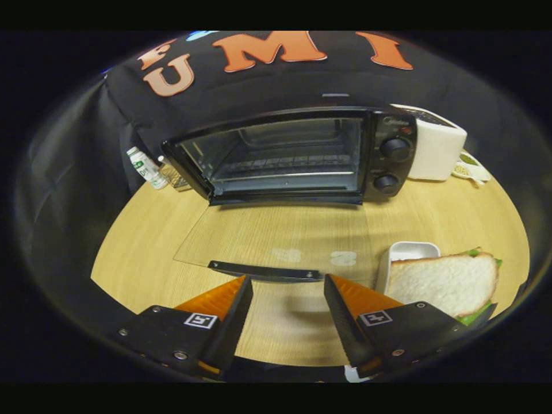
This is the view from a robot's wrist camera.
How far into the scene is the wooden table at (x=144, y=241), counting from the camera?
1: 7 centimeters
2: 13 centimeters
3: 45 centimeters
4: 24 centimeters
3: 45 centimeters
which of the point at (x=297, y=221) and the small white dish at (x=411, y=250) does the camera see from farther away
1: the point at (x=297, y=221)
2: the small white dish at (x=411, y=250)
1: the point at (x=297, y=221)
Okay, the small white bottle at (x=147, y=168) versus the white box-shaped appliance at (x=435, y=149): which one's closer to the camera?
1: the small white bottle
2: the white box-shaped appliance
2: the white box-shaped appliance
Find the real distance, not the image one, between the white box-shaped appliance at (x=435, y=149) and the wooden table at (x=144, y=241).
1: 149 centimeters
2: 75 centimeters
2: 75 centimeters
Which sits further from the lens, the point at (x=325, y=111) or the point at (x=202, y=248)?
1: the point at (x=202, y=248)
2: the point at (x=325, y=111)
1: the point at (x=202, y=248)
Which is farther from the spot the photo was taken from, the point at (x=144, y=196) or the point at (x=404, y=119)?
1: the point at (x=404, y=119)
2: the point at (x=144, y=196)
2: the point at (x=144, y=196)
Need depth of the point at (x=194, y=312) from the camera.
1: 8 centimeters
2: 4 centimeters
1: 8 centimeters
